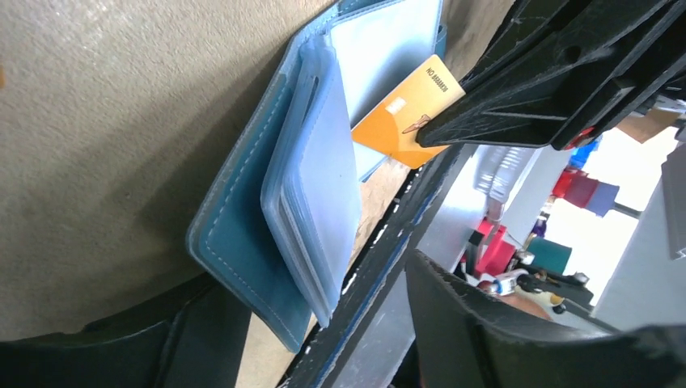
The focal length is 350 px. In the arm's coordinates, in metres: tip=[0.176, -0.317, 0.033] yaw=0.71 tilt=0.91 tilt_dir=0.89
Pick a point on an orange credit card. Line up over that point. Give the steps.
Orange credit card: pixel (400, 121)
Where the gripper would land: (285, 226)
Offset right in the image: about 0.075 m
Offset up in the image: about 0.027 m
Image right, in the arm's axes = (cos(yaw), sin(yaw)) = (cos(0.71), sin(0.71)) = (0.758, 0.652)
Image up, in the arm's axes = (-sin(yaw), cos(yaw)) = (-0.652, 0.758)
Move = offset right * image right + offset up * image up = 0.075 * (0.758, 0.652) + 0.027 * (-0.652, 0.758) = (0.039, 0.069) m
New position = tip + move = (0.176, -0.317) + (0.039, 0.069) = (0.215, -0.248) m
Length of the move = sqrt(0.039^2 + 0.069^2) = 0.079 m
Lined up already (within 0.02 m)? 0.079 >= 0.02, so no
